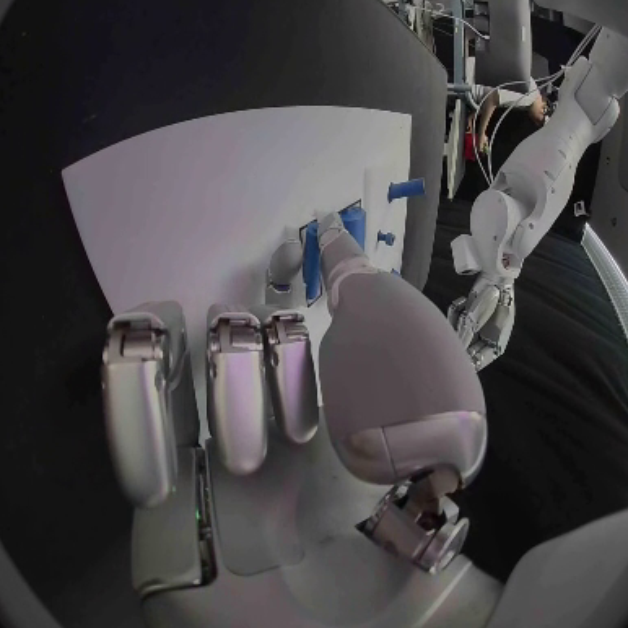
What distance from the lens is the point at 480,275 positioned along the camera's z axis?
0.300 m

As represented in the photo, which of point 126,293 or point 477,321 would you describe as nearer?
point 126,293

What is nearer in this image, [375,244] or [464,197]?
[375,244]

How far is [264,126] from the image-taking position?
10.9 cm

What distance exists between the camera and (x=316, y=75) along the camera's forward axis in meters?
0.124

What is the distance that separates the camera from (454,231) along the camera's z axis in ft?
5.319

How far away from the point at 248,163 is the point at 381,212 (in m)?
0.192

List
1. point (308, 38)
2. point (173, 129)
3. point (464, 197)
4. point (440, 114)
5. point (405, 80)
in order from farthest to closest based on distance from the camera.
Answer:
point (464, 197) → point (440, 114) → point (405, 80) → point (308, 38) → point (173, 129)

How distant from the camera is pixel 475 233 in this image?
27.4 centimetres

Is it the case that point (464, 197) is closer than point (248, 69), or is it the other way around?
point (248, 69)

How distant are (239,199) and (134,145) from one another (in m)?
0.062

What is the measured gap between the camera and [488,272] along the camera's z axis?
278 millimetres

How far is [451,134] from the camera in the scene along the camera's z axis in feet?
3.533

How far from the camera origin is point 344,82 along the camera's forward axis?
146 mm

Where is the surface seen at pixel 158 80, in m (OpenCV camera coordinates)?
(-0.072, -0.082, 0.060)

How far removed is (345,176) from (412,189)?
0.103 metres

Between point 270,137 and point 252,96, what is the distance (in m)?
0.023

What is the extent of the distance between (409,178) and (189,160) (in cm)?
34.4

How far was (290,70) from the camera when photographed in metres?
0.108

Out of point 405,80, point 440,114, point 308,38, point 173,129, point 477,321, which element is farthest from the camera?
point 440,114

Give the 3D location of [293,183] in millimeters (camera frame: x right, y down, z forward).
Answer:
(-14, -72, 139)

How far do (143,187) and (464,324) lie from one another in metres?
0.404

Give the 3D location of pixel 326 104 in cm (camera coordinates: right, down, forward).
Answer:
(1.0, -13.1, 13.9)
